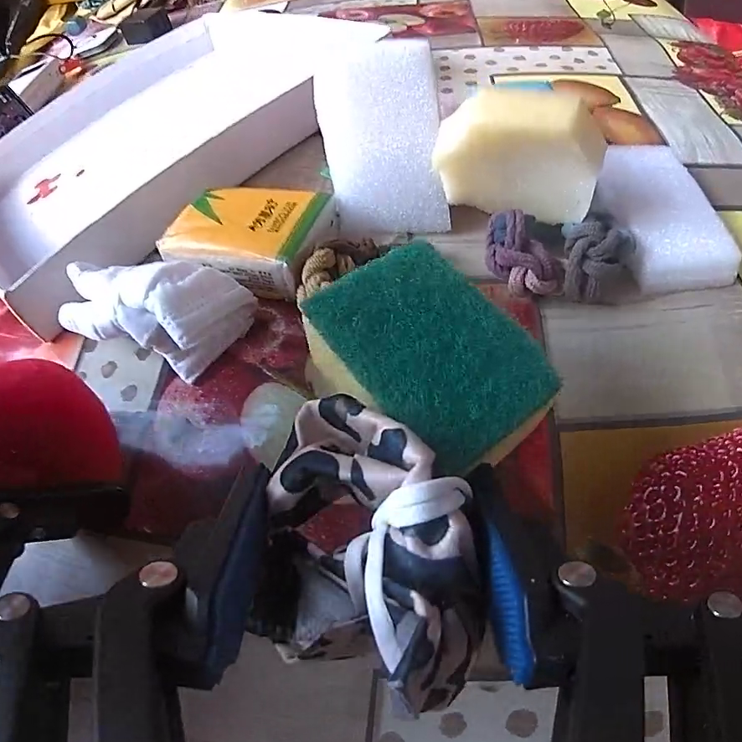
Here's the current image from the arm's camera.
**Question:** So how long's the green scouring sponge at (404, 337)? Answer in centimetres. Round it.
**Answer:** 6 cm

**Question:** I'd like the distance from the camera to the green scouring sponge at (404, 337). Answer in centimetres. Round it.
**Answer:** 12 cm

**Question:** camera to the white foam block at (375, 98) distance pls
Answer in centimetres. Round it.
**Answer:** 20 cm

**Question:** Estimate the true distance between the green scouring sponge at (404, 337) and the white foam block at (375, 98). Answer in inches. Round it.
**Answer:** 5 in

